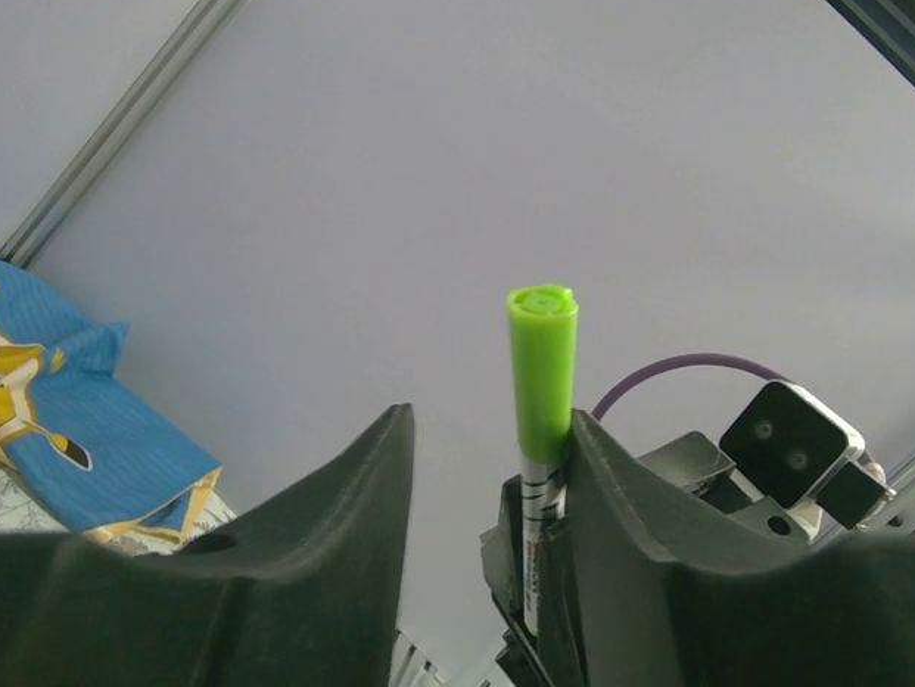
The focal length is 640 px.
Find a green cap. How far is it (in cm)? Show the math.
Location: (538, 307)
Edges: (513, 374), (572, 374)
Apparent size = 572 - 513 = 59 px
Actual size ≈ 1.1 cm
Depth = focal length · actual size / apparent size = 640 · 1.1 / 59 = 11.9 cm
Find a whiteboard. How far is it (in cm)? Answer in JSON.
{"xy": [430, 142], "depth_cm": 79.3}
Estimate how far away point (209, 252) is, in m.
0.846
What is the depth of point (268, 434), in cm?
85.1
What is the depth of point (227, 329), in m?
0.850
